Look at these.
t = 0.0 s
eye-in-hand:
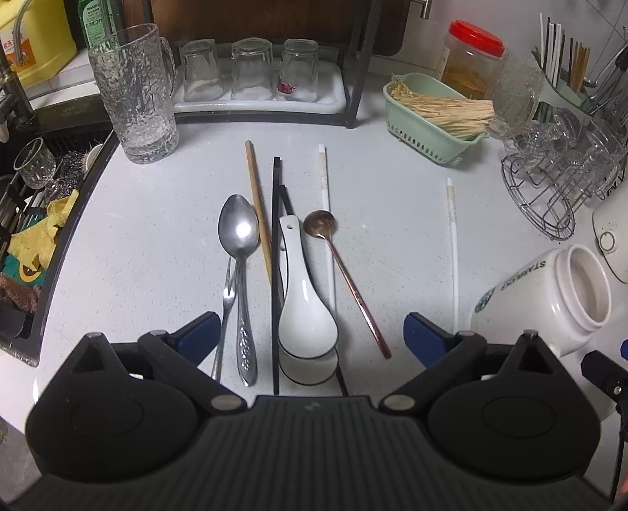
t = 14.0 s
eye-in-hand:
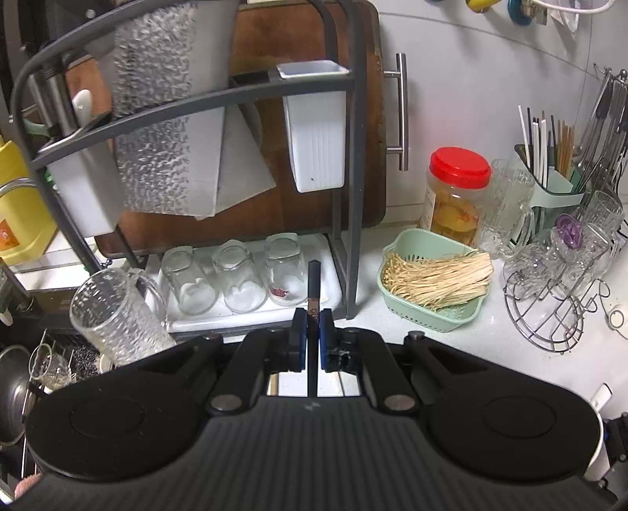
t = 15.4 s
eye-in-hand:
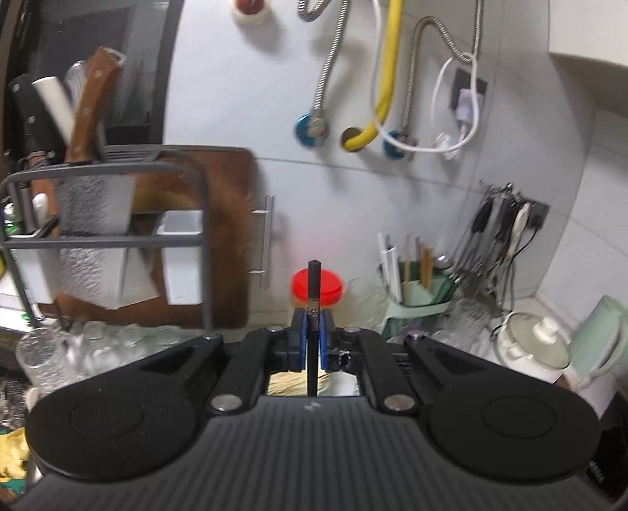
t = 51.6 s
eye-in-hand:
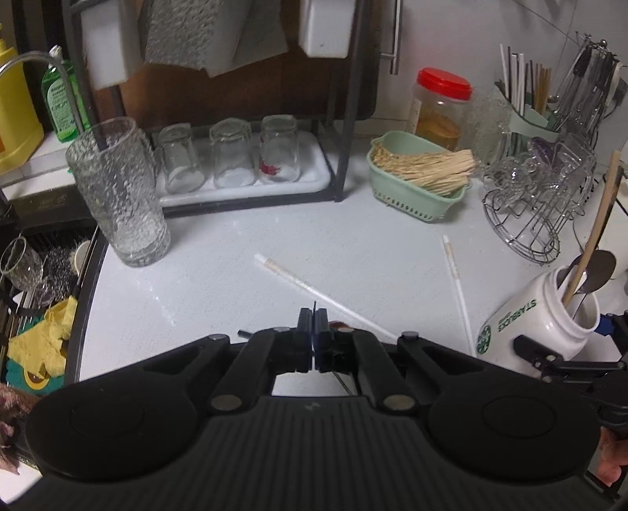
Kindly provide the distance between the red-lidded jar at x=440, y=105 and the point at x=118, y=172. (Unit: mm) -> ~432 millimeters
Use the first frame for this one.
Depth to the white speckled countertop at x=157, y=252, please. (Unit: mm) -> ~257 millimeters
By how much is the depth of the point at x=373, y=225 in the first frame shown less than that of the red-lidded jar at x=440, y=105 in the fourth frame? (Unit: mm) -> 85 millimeters
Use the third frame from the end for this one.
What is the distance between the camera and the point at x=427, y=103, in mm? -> ~362 millimeters
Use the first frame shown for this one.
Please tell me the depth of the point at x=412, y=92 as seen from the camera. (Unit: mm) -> ~351 millimeters
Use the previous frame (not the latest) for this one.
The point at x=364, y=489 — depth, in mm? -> ~35 millimeters
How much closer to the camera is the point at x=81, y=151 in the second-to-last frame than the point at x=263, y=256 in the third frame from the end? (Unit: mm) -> 153 millimeters
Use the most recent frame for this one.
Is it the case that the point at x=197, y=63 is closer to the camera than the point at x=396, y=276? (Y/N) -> Y
